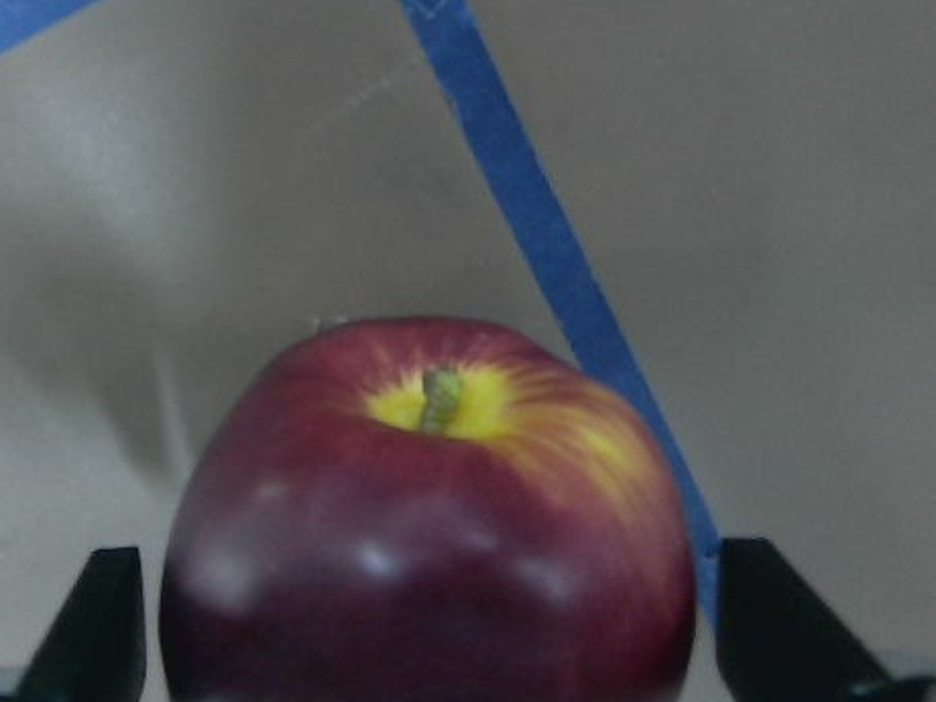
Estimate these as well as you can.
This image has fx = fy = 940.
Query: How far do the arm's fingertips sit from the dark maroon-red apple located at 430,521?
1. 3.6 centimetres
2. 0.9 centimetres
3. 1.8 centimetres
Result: 1
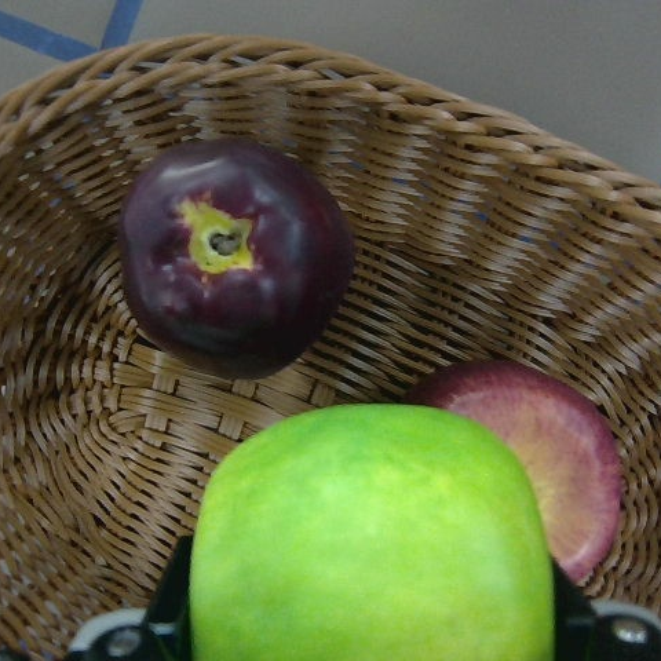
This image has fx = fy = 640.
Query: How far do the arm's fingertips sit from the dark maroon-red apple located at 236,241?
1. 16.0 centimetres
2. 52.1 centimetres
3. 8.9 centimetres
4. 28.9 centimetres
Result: 3
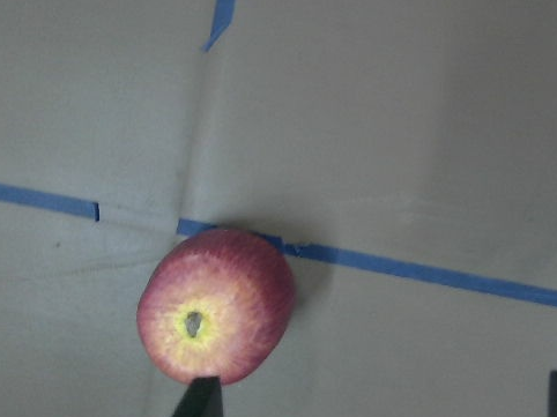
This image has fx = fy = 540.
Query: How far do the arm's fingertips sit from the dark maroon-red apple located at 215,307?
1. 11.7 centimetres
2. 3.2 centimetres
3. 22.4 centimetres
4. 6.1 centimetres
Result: 1
